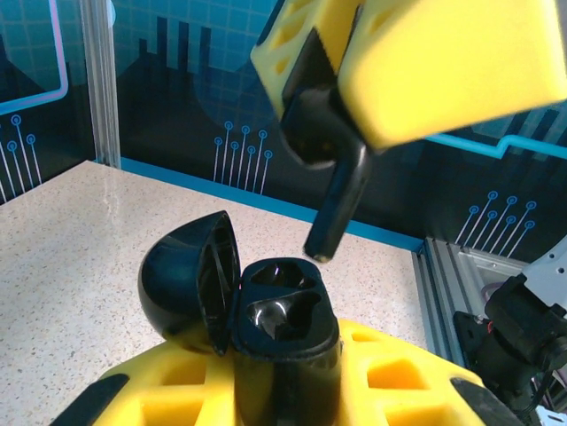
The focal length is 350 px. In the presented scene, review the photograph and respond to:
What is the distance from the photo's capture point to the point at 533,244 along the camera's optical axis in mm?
687

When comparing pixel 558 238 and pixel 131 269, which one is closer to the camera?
pixel 131 269

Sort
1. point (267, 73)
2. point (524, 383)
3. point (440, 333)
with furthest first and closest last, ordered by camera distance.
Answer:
point (440, 333) → point (524, 383) → point (267, 73)

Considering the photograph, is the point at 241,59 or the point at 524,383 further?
the point at 241,59

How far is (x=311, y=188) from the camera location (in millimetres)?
735

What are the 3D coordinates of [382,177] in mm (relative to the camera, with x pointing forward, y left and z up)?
(689, -197, 71)

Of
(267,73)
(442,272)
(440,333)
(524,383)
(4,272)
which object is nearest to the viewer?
(267,73)

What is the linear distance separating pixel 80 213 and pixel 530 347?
0.668m

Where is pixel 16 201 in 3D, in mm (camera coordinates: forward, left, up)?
(580, 454, 18)

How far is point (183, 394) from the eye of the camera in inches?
2.17

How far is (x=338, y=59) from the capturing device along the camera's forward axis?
8.0 cm

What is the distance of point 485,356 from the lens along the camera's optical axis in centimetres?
43.7

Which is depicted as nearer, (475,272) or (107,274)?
(107,274)

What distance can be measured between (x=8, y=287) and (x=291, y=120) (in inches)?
20.66

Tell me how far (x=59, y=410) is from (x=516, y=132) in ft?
2.479

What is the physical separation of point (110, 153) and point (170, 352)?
0.811 m

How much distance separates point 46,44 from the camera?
575 mm

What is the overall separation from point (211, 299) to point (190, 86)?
69.9cm

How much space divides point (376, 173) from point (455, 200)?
0.163 metres

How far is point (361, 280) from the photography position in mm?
576

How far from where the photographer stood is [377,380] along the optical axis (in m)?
0.067

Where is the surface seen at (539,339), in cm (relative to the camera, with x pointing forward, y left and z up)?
(36.0, -27.1, -13.4)

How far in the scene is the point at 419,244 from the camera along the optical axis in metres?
0.726
